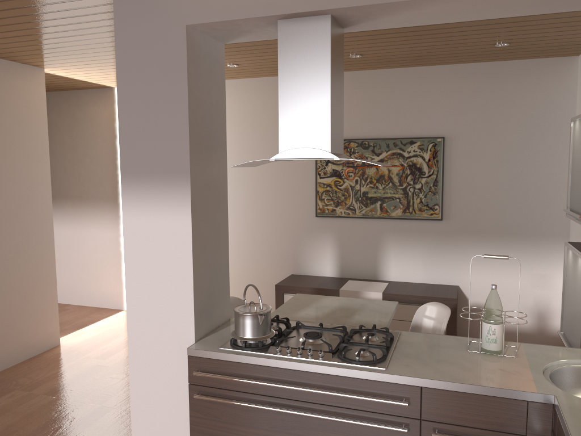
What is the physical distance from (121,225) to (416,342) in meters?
4.55

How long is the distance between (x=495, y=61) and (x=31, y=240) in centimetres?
457

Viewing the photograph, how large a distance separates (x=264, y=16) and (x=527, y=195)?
3.39 metres

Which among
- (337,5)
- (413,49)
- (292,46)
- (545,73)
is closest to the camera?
(337,5)

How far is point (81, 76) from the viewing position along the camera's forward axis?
5228 millimetres

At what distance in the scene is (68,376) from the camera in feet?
14.0

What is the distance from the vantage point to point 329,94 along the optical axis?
2.23m

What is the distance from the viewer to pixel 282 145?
7.62 ft

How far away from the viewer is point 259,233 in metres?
5.53

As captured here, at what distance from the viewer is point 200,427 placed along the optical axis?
245 cm

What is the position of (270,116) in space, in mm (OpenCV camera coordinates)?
(-208, -1077, 5350)

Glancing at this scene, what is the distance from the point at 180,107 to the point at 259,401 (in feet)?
4.67

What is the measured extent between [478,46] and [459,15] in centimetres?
200

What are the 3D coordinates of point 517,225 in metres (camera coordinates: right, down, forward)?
(2.11, 0.07, 4.67)

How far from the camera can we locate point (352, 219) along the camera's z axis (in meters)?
5.18

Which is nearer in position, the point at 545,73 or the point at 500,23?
the point at 500,23

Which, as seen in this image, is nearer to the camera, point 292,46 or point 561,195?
point 292,46

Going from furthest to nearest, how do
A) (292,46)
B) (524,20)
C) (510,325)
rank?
(510,325) → (524,20) → (292,46)

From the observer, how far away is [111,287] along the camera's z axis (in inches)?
247

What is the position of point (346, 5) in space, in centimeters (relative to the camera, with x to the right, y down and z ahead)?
(23, -88, 209)

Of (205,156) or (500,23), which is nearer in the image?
(205,156)

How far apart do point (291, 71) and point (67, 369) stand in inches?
140

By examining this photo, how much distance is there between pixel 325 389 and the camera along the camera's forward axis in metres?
2.21
